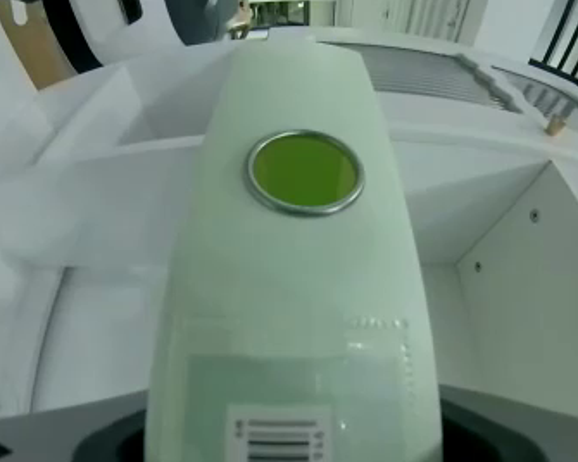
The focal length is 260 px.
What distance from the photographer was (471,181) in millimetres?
239

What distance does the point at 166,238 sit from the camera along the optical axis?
339mm

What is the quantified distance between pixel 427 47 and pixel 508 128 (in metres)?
0.23

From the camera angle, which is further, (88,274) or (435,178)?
(88,274)

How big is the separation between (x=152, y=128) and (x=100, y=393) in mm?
484

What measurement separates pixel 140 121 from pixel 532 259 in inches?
25.01

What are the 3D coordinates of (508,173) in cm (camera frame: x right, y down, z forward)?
(23.0, -6.4, 22.2)

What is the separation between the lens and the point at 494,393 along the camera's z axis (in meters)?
0.25

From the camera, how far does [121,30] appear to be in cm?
61.4

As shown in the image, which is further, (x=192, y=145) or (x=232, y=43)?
(x=232, y=43)

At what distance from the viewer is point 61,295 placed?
1.308 ft

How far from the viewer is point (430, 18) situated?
177.8 cm

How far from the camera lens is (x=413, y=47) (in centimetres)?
32.9

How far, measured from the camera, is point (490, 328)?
0.28 m

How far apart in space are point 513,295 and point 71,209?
0.57 meters

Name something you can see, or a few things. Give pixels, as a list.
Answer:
- pale green box (294, 304)

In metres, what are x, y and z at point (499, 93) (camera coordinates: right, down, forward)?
(0.266, -0.180, 0.256)

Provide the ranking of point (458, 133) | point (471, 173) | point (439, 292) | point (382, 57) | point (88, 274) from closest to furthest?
point (458, 133) → point (471, 173) → point (382, 57) → point (439, 292) → point (88, 274)
